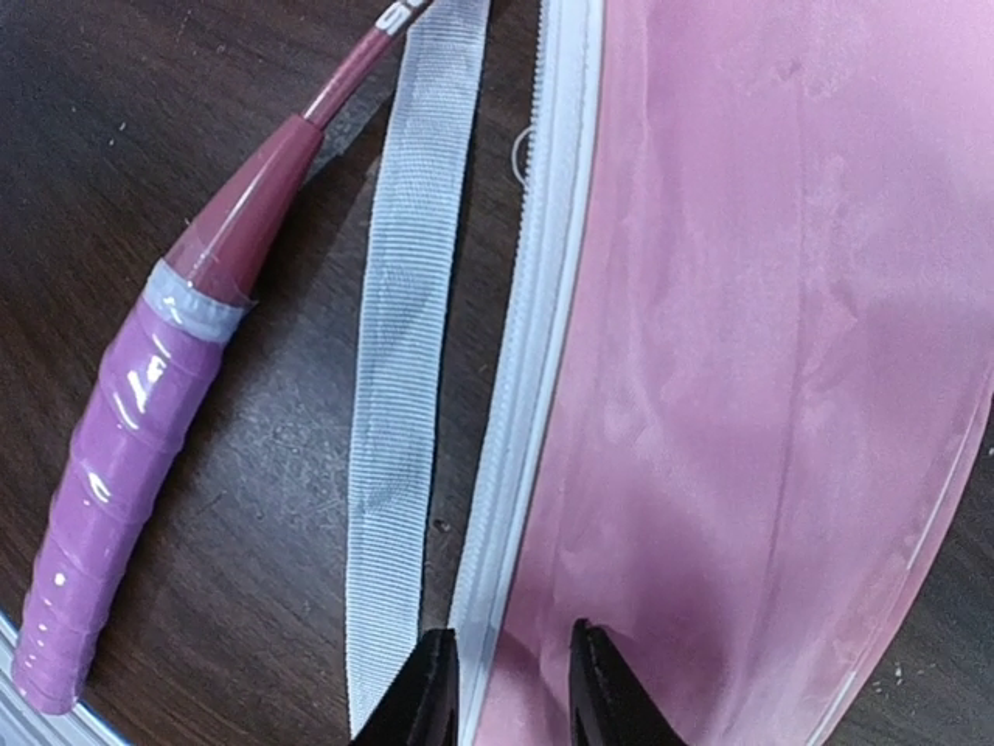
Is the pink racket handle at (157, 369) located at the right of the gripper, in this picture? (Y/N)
N
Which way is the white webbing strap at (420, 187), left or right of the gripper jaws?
It's left for the white webbing strap at (420, 187).
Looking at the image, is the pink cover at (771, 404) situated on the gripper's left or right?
My answer: right.
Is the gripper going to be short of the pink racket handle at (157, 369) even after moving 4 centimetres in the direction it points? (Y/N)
N
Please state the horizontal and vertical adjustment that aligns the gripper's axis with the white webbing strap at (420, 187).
Shift 2.0 centimetres left and 7.9 centimetres up.
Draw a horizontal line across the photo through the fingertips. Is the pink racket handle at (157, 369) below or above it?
The pink racket handle at (157, 369) appears above the fingertips in the photo.
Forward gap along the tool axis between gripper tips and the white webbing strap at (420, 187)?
Roughly 5.4 centimetres.
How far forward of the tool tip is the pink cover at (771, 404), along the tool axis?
I'd say 3.3 centimetres.
